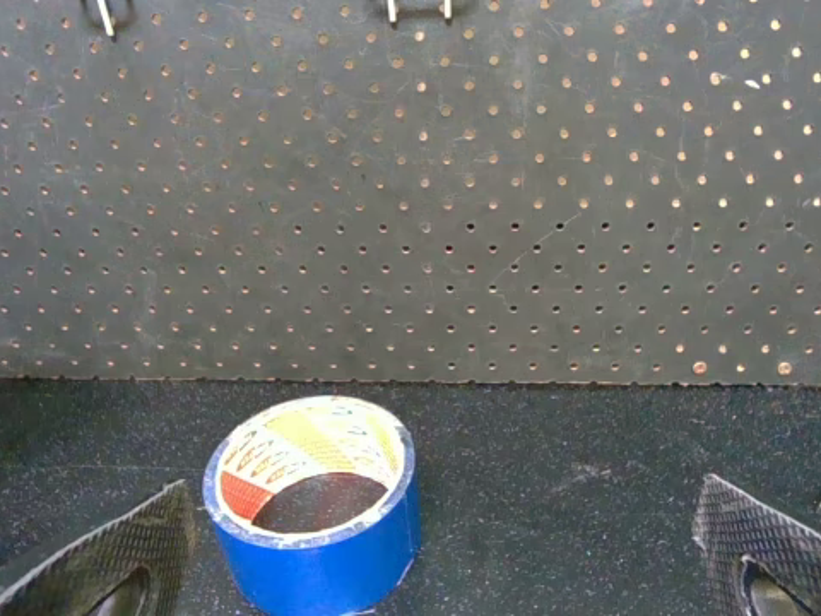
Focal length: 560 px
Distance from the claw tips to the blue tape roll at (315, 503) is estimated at 21.1 cm.
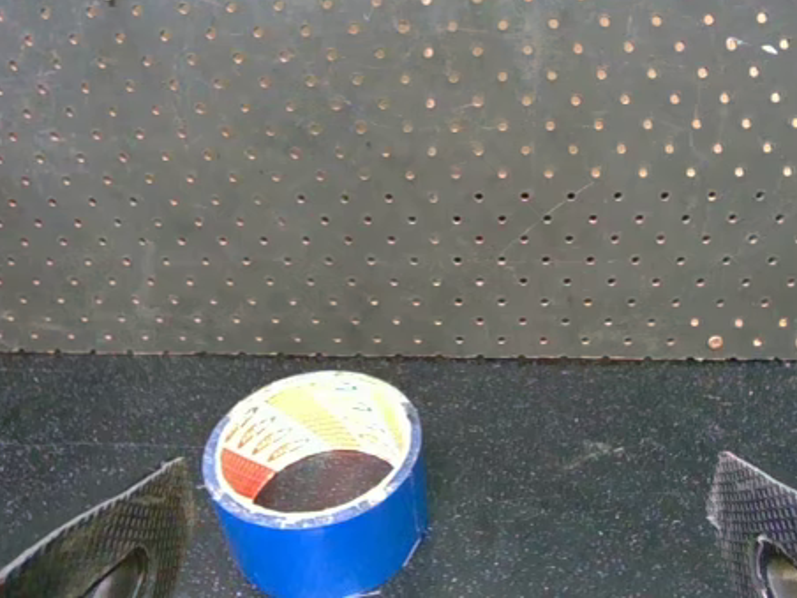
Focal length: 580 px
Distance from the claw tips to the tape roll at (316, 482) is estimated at 21.2 cm.
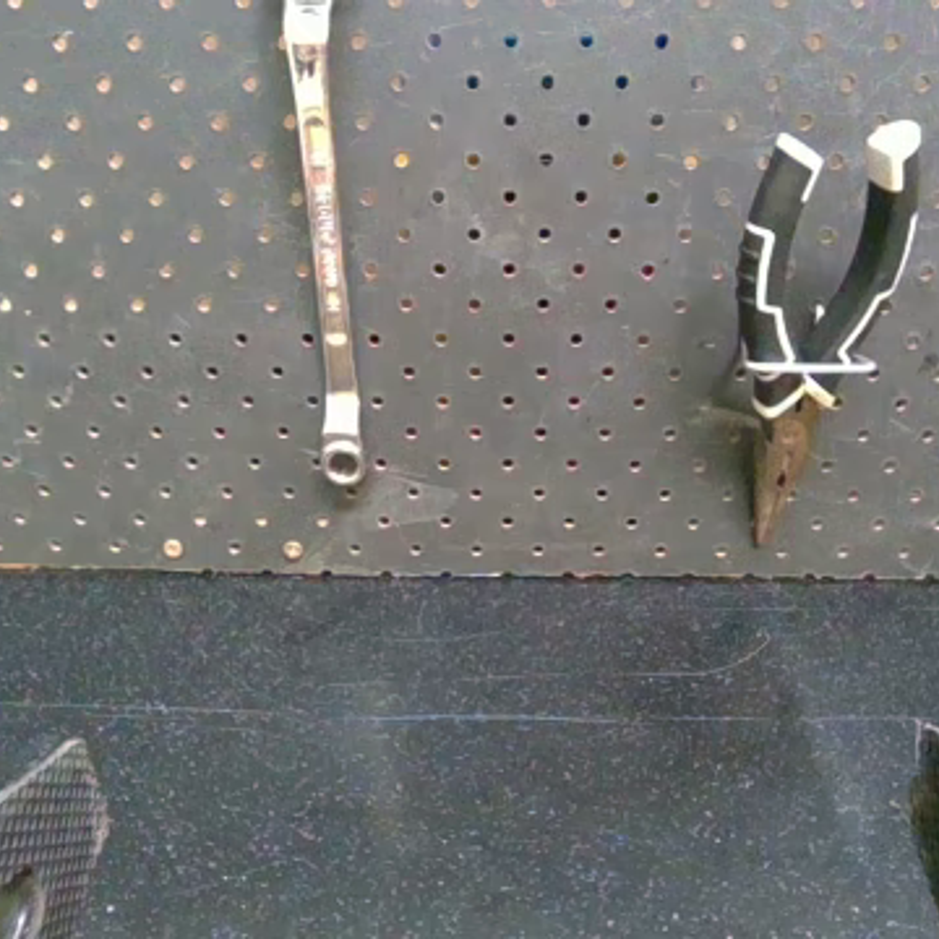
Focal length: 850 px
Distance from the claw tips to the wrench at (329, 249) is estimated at 24.2 cm.
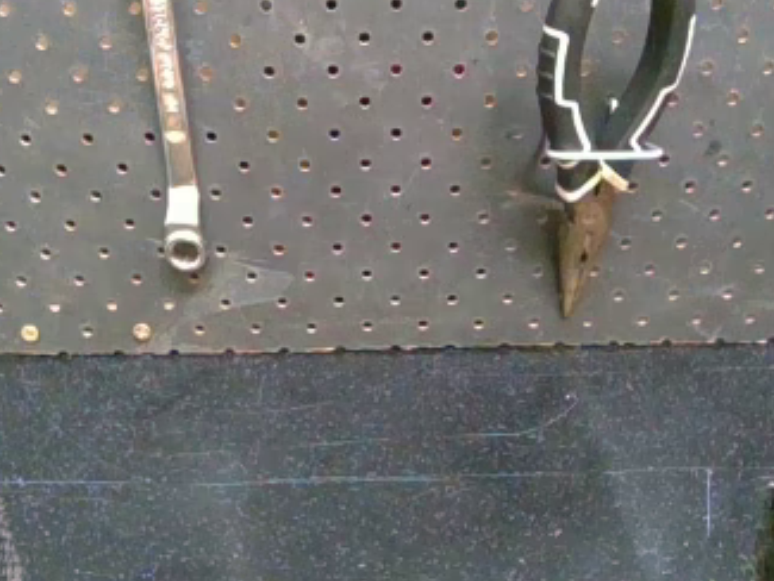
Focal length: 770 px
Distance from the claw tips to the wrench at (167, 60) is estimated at 24.9 cm.
